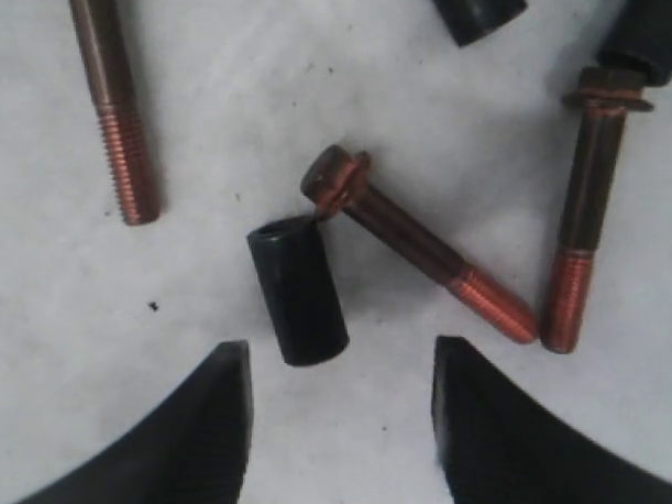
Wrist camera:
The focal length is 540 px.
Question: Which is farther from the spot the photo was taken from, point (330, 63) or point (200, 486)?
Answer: point (330, 63)

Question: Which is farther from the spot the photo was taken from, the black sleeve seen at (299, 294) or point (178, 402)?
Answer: the black sleeve seen at (299, 294)

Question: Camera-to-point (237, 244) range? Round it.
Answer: 15 cm

